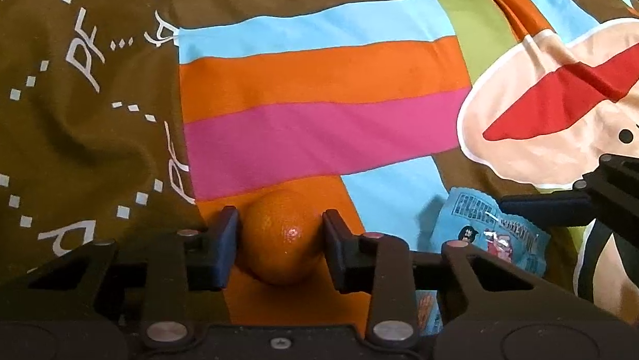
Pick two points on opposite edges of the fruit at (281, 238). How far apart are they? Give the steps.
Real size ≈ 3.5 cm
Endpoints: (281, 190), (281, 285)
Size in the image = 285 − 190 = 95 px
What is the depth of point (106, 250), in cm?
8.7
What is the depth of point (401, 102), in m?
0.225
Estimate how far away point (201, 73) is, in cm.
20.6
